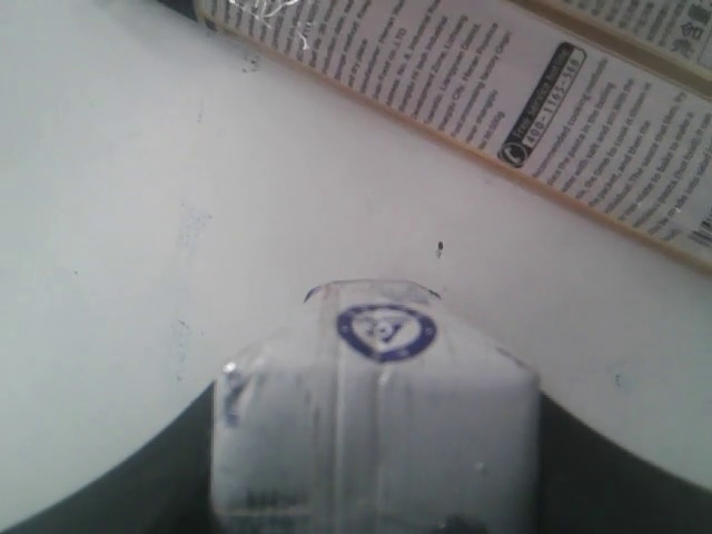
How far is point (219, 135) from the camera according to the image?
20.1 centimetres

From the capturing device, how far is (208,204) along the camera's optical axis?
20.0cm

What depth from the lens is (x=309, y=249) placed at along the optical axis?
0.195 meters

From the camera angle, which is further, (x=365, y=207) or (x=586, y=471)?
(x=365, y=207)

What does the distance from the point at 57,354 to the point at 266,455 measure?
6.78 inches

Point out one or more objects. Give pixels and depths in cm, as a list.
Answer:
- table (135,223): 20.4 cm
- carton (378,423): 6.6 cm

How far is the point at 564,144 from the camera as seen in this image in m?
0.156

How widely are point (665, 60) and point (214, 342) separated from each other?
168mm

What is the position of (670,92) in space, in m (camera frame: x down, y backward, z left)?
(-0.042, -0.153, -0.087)

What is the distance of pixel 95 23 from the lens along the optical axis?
0.686 feet

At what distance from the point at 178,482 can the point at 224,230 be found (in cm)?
14.0

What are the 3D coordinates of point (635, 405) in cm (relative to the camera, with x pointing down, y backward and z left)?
(5.2, -17.9, -9.1)

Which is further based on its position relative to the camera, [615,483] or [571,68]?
[571,68]

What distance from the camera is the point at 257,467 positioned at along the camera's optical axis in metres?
0.066

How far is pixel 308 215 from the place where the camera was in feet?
0.641

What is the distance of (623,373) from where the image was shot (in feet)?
0.590

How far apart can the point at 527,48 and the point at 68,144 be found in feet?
0.545

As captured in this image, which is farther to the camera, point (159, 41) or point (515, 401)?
point (159, 41)
